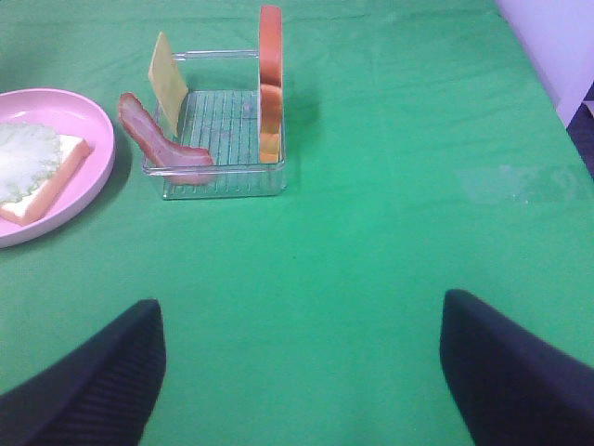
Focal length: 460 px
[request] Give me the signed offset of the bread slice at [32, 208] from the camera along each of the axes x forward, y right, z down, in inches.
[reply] (16.9, -9.5, 0.1)
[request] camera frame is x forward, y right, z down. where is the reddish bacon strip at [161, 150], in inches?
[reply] (17.5, -5.1, -2.1)
